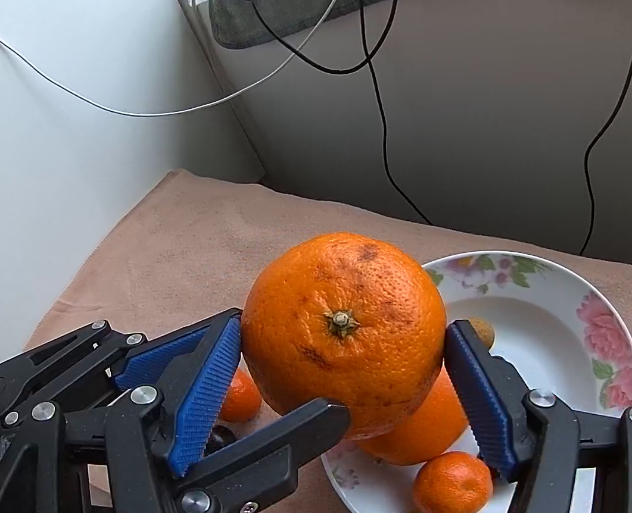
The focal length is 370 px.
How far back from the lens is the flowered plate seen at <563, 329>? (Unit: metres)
Around 0.172 metres

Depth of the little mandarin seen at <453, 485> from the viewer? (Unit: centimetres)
Around 12.8 centimetres

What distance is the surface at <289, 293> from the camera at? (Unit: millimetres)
Around 109 millimetres

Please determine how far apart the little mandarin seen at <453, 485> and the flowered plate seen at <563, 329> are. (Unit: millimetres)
Around 110 millimetres

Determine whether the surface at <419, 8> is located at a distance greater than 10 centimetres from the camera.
Yes

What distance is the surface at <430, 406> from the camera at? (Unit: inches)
Around 5.6 inches

